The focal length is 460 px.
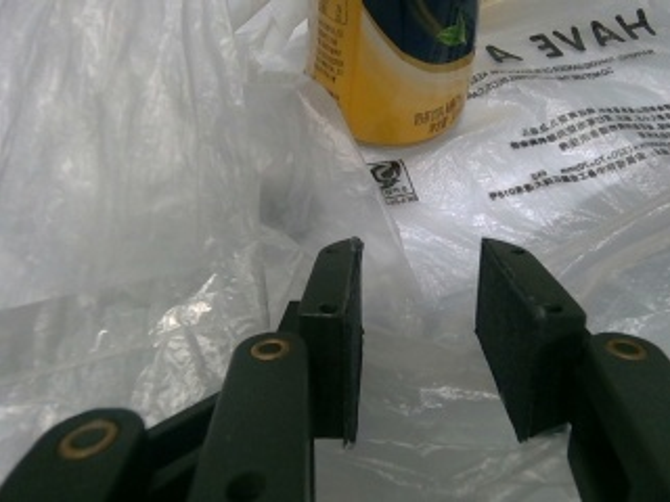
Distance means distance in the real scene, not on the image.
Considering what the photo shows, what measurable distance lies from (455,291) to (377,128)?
6.5 cm

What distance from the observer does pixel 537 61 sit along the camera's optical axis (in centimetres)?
19.0

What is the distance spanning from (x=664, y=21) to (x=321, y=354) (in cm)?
24.4

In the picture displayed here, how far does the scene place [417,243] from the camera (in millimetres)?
134

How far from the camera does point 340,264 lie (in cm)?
9.3

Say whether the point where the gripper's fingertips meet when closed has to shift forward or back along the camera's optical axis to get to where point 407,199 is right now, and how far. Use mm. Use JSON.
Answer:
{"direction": "forward", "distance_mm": 39}

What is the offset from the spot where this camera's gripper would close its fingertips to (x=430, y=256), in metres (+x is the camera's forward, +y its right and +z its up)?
(0.018, 0.008, 0.006)

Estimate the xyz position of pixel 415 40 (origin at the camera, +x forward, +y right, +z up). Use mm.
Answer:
(131, 24, 61)

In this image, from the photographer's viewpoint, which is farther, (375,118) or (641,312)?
(375,118)

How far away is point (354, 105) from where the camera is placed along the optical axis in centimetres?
15.1

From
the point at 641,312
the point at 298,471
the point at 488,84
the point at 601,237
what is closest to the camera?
the point at 298,471

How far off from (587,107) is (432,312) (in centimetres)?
12.0

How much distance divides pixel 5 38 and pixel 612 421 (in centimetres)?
26.5

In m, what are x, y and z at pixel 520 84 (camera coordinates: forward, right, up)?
(0.182, 0.077, 0.069)

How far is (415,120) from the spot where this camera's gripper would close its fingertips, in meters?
0.07

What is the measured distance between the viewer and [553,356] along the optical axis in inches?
2.78

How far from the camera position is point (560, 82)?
0.18 m

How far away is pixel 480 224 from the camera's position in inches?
5.75

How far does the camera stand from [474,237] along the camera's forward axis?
0.471ft

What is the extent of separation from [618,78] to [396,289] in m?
0.15

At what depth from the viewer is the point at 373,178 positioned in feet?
0.50

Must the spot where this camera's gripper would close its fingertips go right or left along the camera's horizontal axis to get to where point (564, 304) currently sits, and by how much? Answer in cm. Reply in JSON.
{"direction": "right", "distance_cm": 1.8}

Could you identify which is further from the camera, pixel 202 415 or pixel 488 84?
pixel 488 84

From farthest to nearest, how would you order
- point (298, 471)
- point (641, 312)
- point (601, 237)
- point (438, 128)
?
1. point (438, 128)
2. point (601, 237)
3. point (641, 312)
4. point (298, 471)

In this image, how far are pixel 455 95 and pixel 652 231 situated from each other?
0.08m

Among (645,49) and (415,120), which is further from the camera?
(645,49)

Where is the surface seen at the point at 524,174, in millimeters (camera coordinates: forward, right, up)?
(156, 67, 27)
